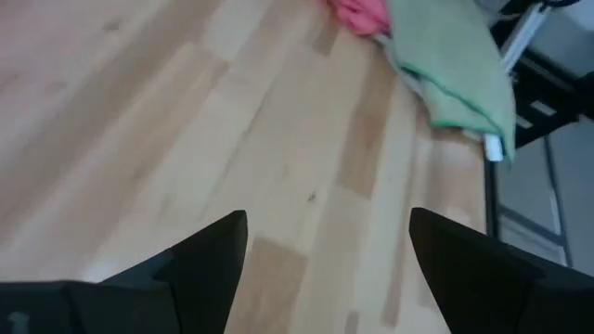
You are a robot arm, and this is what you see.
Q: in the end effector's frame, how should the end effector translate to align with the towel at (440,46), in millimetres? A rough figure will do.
Right: 176 mm, then up: 74 mm
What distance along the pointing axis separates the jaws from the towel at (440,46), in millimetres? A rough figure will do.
333 mm
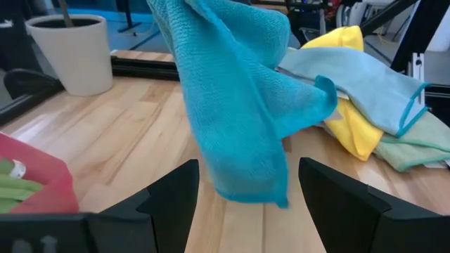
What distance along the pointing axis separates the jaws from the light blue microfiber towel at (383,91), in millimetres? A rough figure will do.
300 mm
